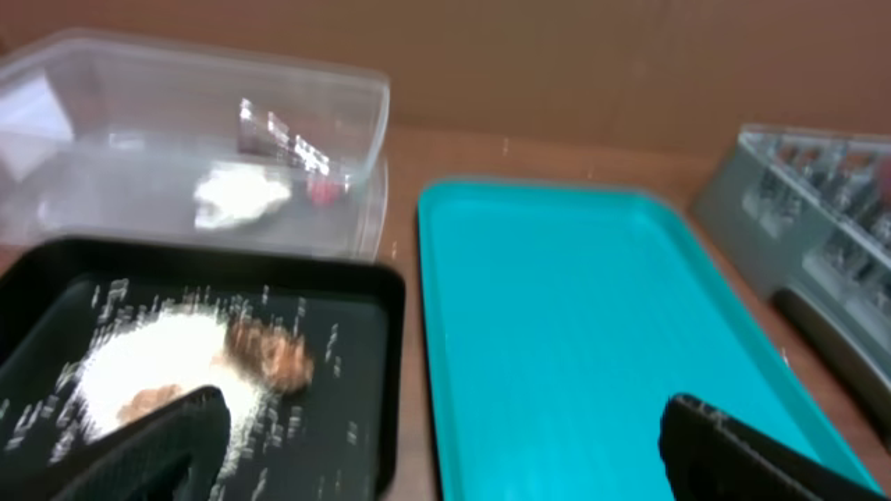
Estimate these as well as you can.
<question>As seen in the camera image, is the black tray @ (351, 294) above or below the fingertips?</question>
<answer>Above.</answer>
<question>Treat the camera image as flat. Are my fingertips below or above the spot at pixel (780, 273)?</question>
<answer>Below.</answer>
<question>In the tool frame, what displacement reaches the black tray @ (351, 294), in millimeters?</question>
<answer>Left: 78 millimeters; down: 122 millimeters; forward: 247 millimeters.</answer>
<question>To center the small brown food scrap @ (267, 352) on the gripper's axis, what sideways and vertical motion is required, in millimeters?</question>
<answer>Left: 118 millimeters; down: 119 millimeters.</answer>
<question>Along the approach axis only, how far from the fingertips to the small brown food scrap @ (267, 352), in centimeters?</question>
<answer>About 17 centimeters.</answer>
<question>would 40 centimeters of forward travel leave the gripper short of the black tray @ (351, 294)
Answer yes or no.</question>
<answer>No.</answer>
